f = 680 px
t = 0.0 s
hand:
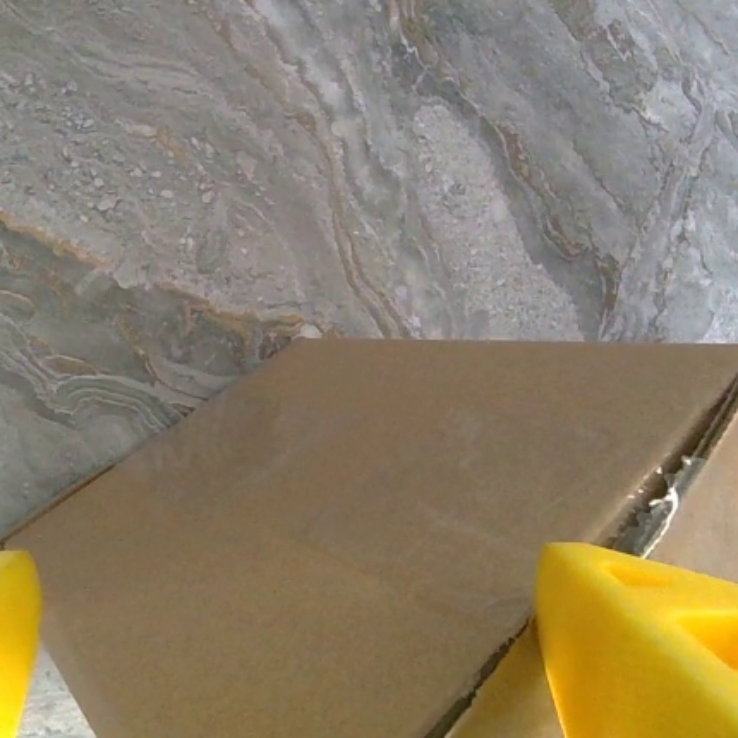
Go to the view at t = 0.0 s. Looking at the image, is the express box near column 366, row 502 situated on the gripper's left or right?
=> Right!
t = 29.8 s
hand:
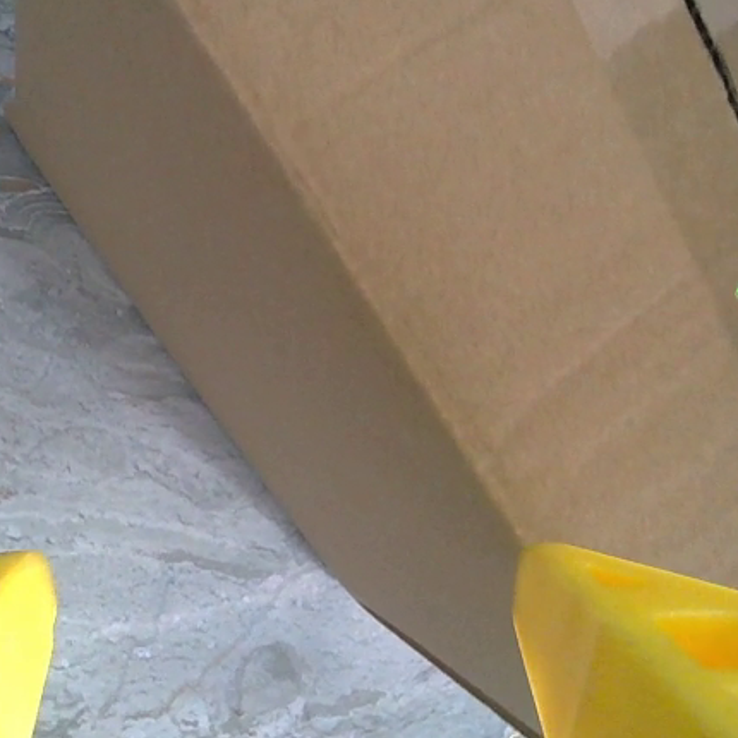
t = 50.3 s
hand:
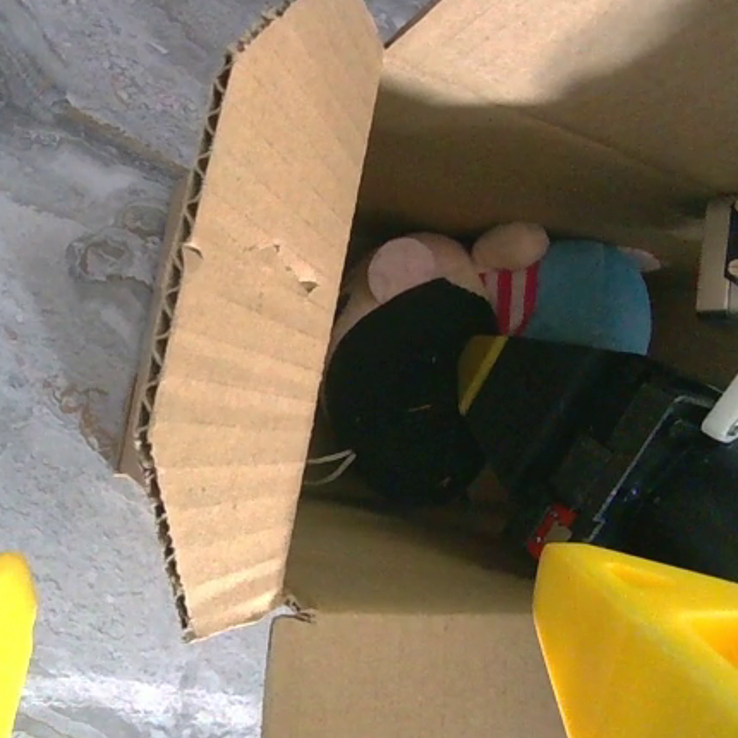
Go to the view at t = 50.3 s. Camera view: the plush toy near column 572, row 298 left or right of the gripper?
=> For the plush toy near column 572, row 298, it's right.
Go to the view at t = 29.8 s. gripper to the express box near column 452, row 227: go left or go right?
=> That's right.
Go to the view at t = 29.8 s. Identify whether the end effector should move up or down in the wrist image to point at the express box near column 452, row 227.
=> The gripper should go up.
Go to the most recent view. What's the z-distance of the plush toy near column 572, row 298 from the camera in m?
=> It's about 0.274 m away.
